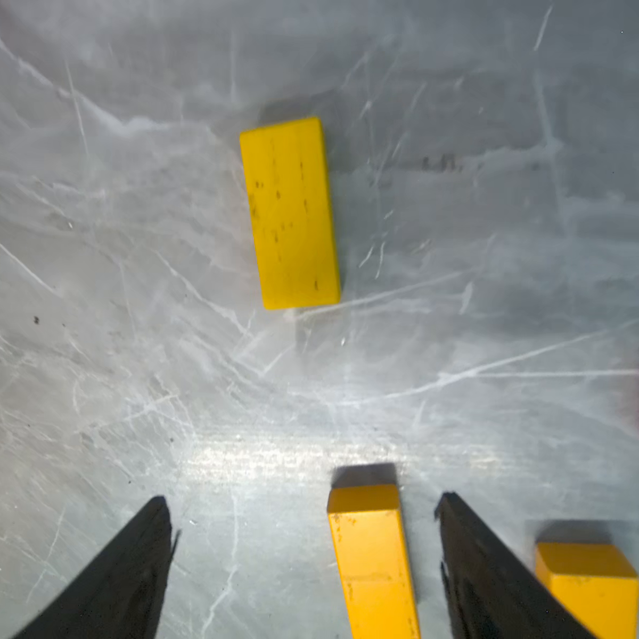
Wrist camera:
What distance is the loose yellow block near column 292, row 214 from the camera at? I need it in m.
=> Approximately 0.127 m
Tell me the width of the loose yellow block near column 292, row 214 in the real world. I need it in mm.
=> Approximately 29 mm
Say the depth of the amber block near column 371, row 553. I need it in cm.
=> Approximately 14.7 cm
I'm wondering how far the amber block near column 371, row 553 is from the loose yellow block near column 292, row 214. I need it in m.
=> Approximately 0.130 m
